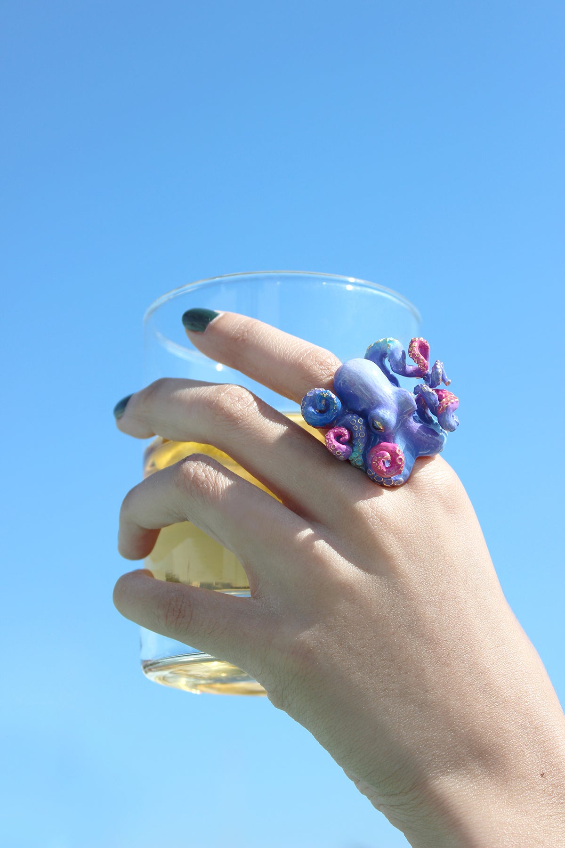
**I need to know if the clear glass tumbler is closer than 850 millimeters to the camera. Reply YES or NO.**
YES.

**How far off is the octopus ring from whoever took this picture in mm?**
288 millimeters.

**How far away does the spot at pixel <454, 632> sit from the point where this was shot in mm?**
283 millimeters.

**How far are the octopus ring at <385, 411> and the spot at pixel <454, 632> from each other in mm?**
62 millimeters.

